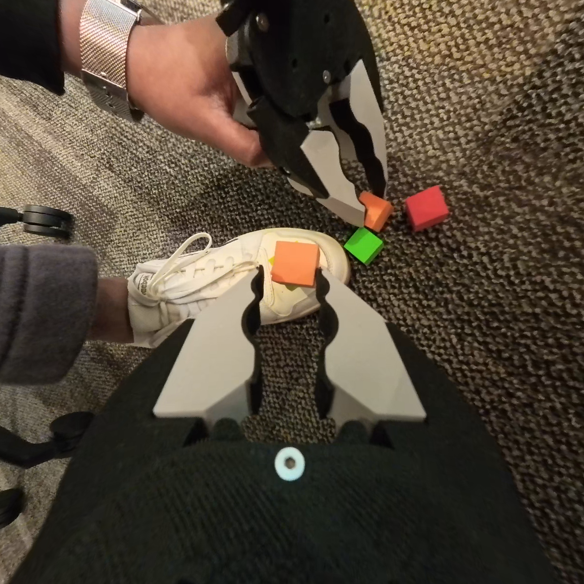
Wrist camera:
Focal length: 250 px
[request] depth of the spot at (400, 91)
Give it in inches. Return JSON.
[reply] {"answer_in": 9.4}
[request] Which is the far one, the spot at (206, 415) or the spot at (572, 456)? Return JSON.
[reply] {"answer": "spot at (572, 456)"}
[request] Estimate how far from the lens the spot at (330, 376) is. Give it in inches. Return JSON.
[reply] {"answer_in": 2.8}
[request] Can you tell how far the spot at (429, 80) is from the camera (inches)? Return JSON.
[reply] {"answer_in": 9.0}
[request] camera to the spot at (255, 305) distance pls
Give it in inches. Return JSON.
[reply] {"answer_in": 4.1}
[request] In this picture, how far from the camera is the spot at (185, 115) (inches)? Return JSON.
[reply] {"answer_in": 6.1}
